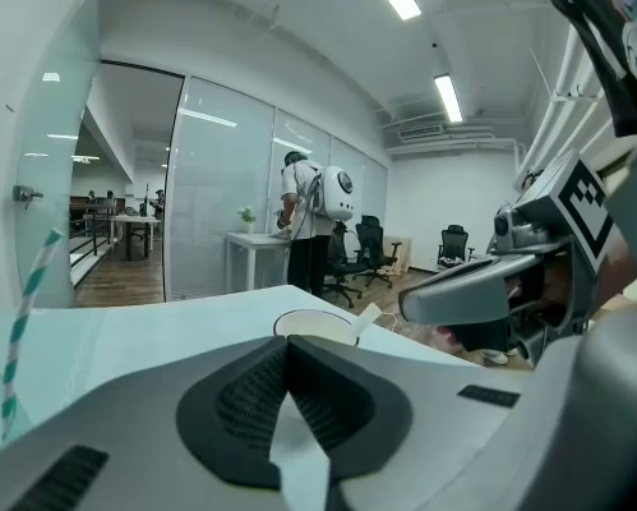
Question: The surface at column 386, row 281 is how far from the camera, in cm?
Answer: About 317.8 cm from the camera.

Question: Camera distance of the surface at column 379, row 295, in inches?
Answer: 104.7 in or so.

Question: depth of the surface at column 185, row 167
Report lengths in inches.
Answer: Close to 53.2 in.

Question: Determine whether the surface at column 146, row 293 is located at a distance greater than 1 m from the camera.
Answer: Yes

